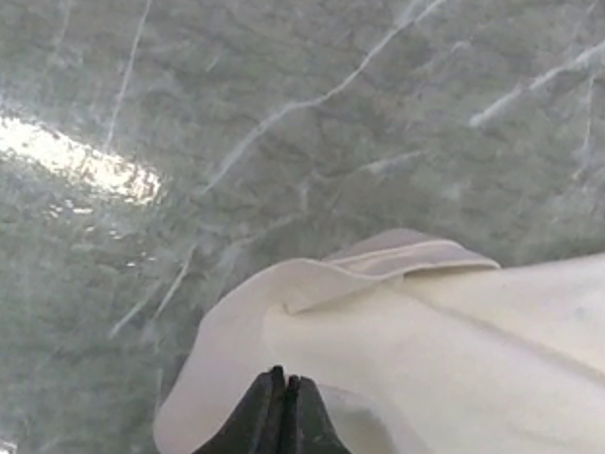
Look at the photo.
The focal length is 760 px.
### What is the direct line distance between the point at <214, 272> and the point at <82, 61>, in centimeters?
Estimated: 7.9 centimeters.

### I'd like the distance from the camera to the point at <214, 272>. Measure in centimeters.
It's 25.7 centimeters away.

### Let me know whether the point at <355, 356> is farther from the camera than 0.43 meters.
nope

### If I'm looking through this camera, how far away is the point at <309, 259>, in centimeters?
About 24.3 centimeters from the camera.

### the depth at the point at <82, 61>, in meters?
It's about 0.249 meters away.

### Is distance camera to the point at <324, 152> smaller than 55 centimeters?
yep

